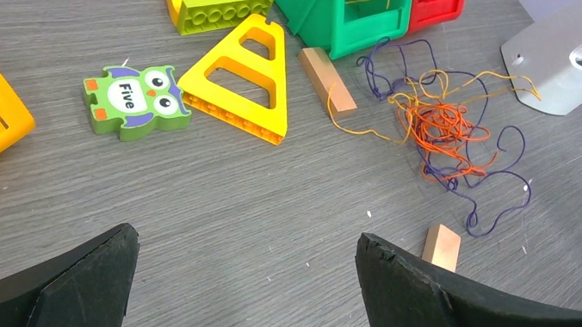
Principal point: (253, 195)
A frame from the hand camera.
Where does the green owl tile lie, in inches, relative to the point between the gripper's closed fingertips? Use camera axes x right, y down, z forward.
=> -3.3, -3.5, 4.7
